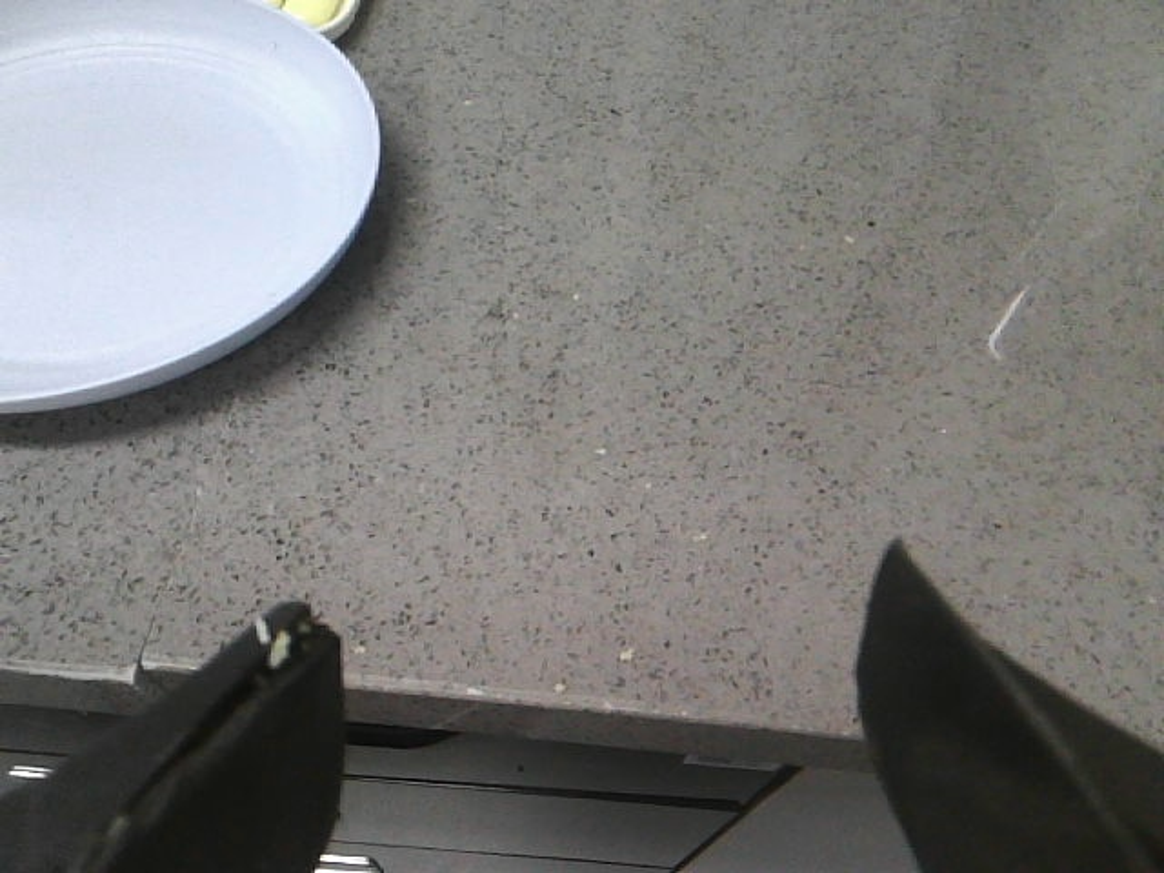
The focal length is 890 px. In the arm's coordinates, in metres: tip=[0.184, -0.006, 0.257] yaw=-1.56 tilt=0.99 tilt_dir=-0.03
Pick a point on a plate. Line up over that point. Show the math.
Plate: at (191, 140)
Going straight down, the gripper lands at: (566, 869)
Gap right in the image ≈ -0.159 m
Gap up in the image ≈ 0.274 m
Image right, in the arm's axes = (cos(yaw), sin(yaw)) = (cos(-1.56), sin(-1.56)) = (0.011, -1.000)
Image up, in the arm's axes = (-sin(yaw), cos(yaw)) = (1.000, 0.011)
Move = gap right × image right + gap up × image up = -0.159 × (0.011, -1.000) + 0.274 × (1.000, 0.011) = (0.272, 0.162) m
Goal = tip + move = (0.184, -0.006) + (0.272, 0.162) = (0.456, 0.156) m
Length of the move = √(0.272² + 0.162²) = 0.317 m
Already lined up (within 0.02 m)? 0.317 ≥ 0.02, so no
